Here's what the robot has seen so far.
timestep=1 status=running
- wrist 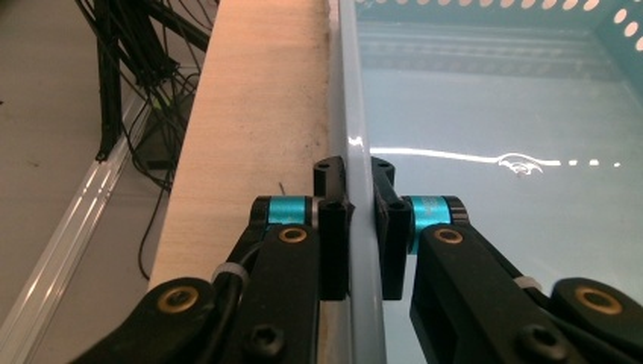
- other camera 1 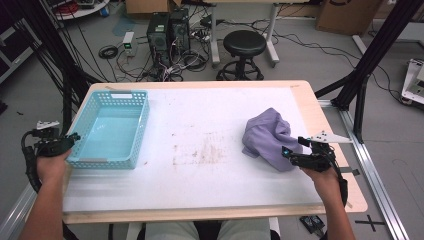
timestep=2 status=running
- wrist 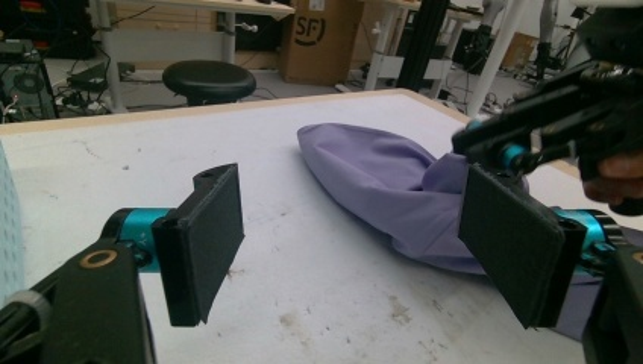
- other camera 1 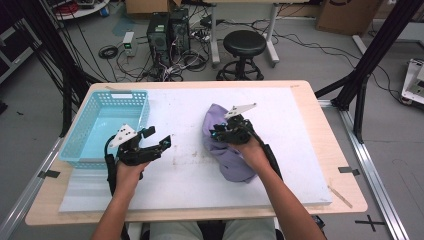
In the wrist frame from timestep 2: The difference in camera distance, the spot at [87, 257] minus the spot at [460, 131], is -0.184m.
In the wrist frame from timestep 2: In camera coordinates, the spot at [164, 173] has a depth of 0.300m.
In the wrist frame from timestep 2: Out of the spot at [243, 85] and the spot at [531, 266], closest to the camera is the spot at [531, 266].
